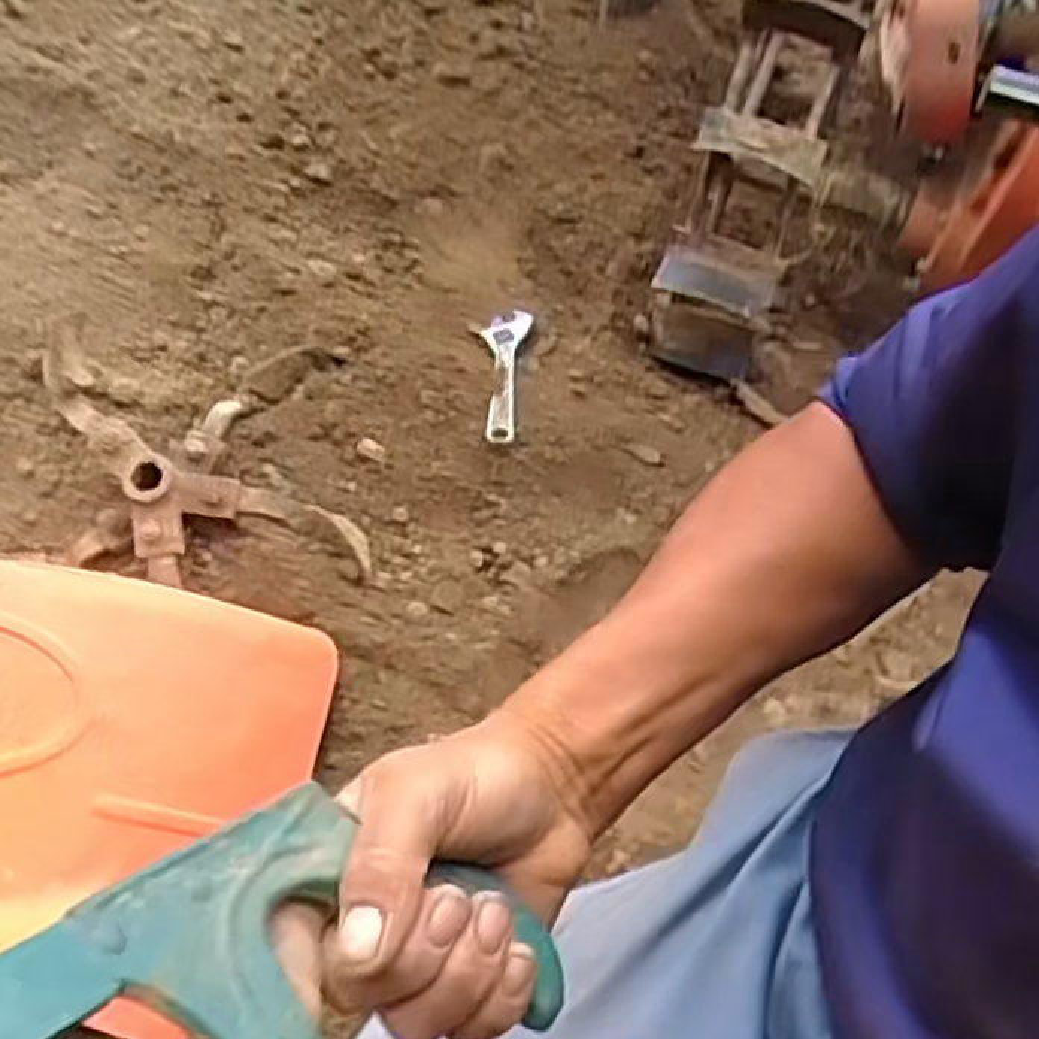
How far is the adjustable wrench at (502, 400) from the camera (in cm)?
95.8
